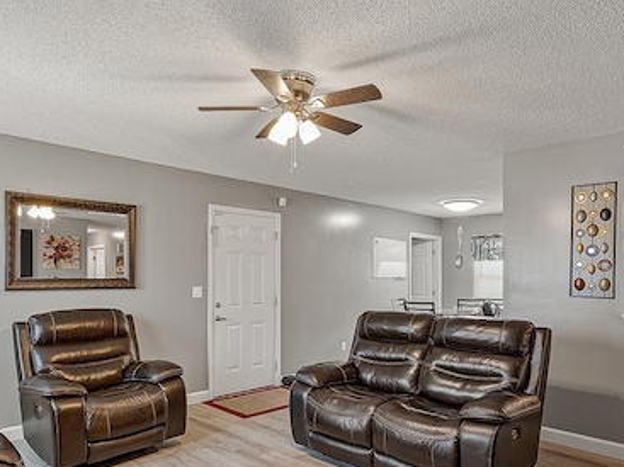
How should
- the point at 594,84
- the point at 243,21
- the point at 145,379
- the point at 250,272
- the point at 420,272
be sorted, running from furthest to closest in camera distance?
the point at 420,272, the point at 250,272, the point at 145,379, the point at 594,84, the point at 243,21

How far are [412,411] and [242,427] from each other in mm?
1742

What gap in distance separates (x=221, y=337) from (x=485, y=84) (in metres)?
3.54

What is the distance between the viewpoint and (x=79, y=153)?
4136 mm

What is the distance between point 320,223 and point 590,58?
4.06m

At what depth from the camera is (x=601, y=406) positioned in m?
3.58

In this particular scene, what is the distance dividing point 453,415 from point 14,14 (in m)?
3.05

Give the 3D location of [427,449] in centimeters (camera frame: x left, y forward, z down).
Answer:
(-64, 260, 121)

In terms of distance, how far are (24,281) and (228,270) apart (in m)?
2.01

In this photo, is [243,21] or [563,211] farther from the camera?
[563,211]

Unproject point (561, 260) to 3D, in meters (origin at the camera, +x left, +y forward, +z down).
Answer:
(-1.97, 3.89, 0.23)

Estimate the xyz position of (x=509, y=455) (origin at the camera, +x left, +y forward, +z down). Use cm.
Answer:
(-105, 252, 120)

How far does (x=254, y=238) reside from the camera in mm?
5497

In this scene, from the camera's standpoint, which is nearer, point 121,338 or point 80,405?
point 80,405

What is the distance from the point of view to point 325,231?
21.0 feet

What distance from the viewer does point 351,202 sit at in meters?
6.81

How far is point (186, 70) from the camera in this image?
2.62m

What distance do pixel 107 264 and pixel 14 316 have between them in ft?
2.80

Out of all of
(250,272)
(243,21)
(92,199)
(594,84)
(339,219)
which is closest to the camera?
(243,21)

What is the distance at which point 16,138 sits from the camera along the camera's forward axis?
3.79 m

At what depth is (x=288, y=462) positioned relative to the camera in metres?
3.20

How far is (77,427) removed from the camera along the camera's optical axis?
2910 millimetres
